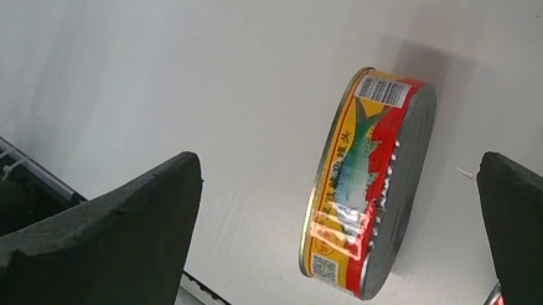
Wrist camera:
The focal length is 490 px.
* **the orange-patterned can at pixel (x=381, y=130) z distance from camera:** 0.283 m.
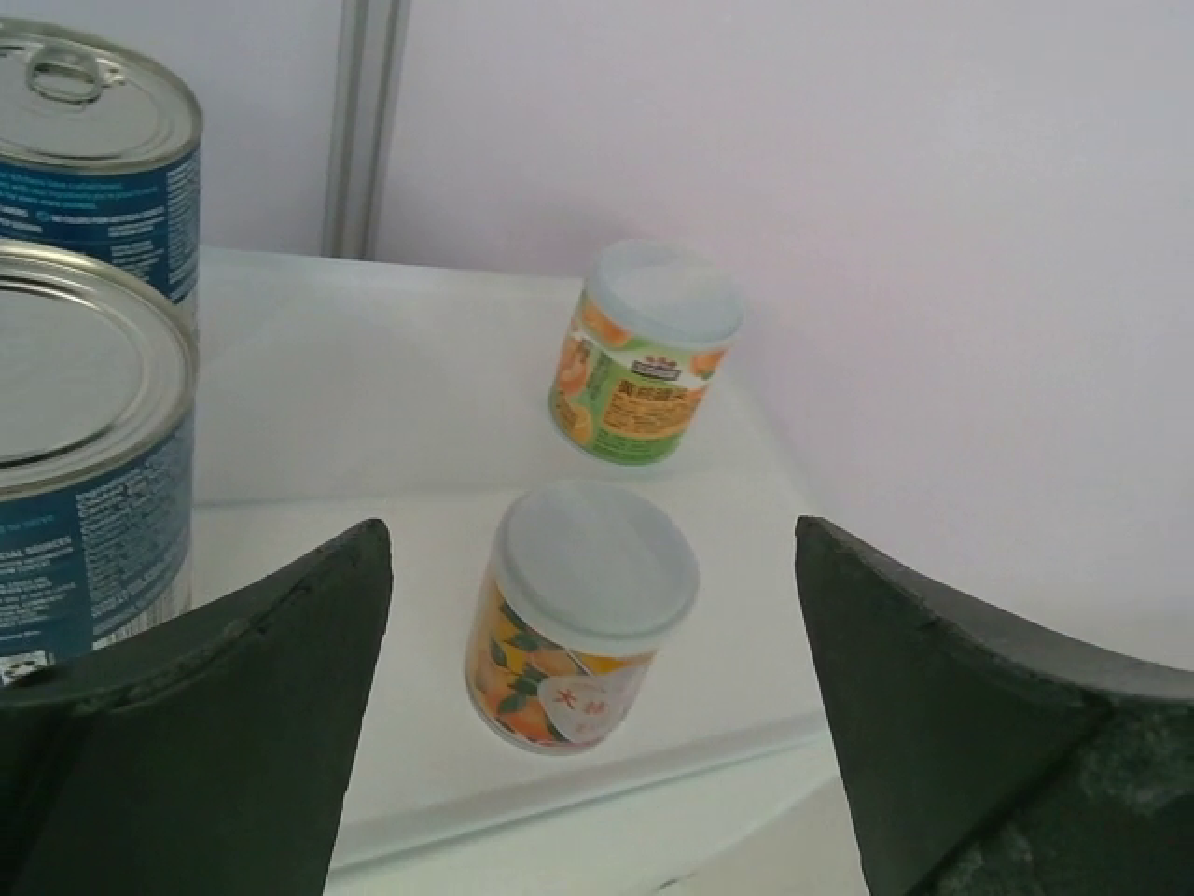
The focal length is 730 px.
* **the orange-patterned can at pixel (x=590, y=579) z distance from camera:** 0.220 m.
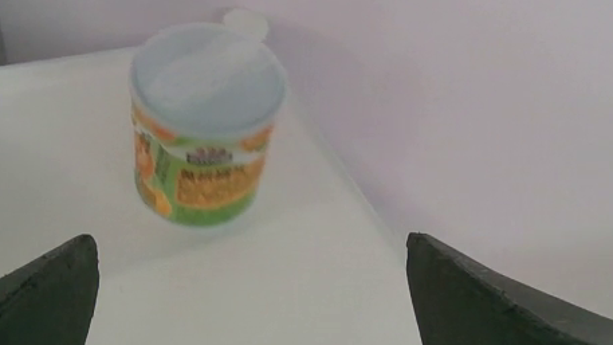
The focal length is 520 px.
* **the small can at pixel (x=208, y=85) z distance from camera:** 0.245 m.
